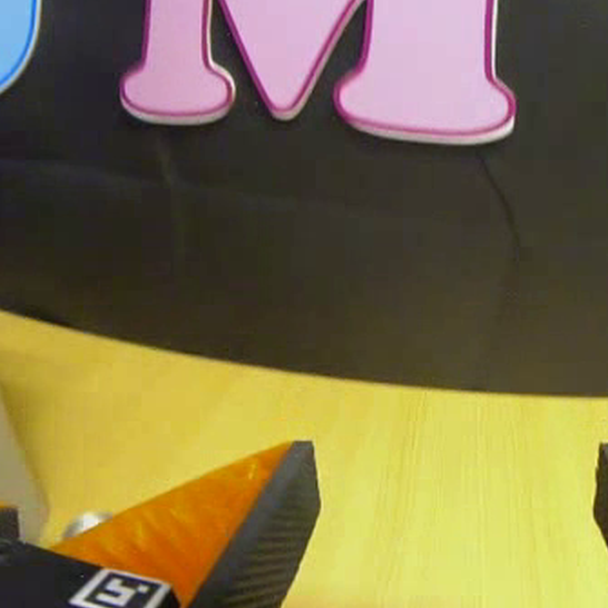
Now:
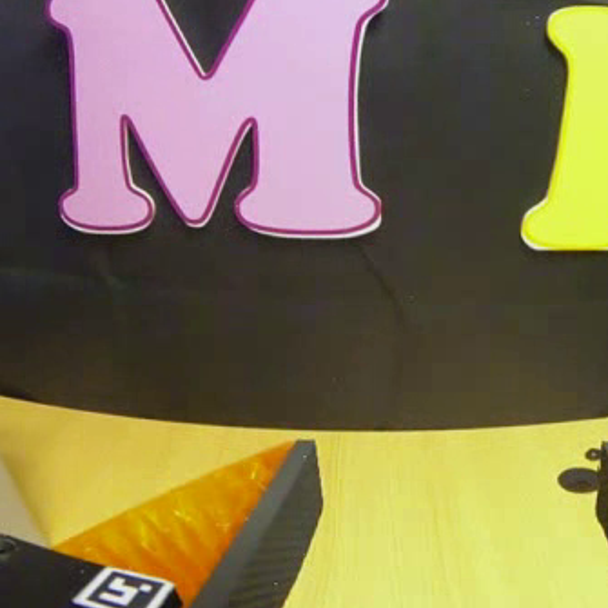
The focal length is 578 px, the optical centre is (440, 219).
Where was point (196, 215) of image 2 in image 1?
[286, 102]
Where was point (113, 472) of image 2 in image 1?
[142, 425]
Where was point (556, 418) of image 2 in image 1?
out of view
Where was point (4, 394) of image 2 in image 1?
[27, 316]
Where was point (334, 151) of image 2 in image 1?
[465, 33]
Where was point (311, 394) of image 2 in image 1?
[396, 340]
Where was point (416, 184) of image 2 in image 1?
[556, 88]
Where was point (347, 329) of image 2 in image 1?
[453, 261]
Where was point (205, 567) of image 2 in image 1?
on the gripper
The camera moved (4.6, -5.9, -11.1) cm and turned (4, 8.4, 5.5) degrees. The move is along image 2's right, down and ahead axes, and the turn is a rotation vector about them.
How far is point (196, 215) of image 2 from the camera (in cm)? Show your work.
Same point in image 1: (286, 102)
Lens distortion: too large to triangulate
Estimated depth ≈ 56.7 cm
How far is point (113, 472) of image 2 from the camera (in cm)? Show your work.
Same point in image 1: (142, 425)
Lens distortion: too large to triangulate
Estimated depth ≈ 54.0 cm
